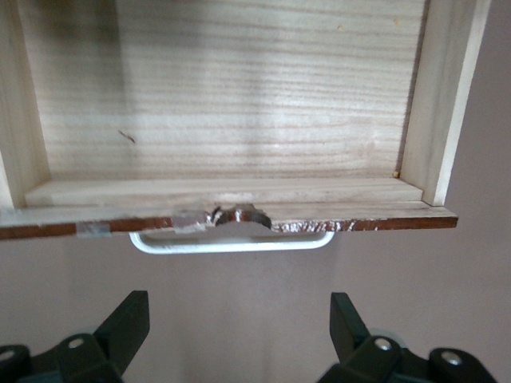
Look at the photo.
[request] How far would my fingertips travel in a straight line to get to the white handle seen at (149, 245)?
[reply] That's about 107 mm.
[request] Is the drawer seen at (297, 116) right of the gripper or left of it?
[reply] It's right for the drawer.
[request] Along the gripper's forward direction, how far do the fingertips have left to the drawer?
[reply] The drawer: 105 mm.
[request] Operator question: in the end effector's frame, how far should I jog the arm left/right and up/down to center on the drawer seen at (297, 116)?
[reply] You'd move 43 mm right and 119 mm up.
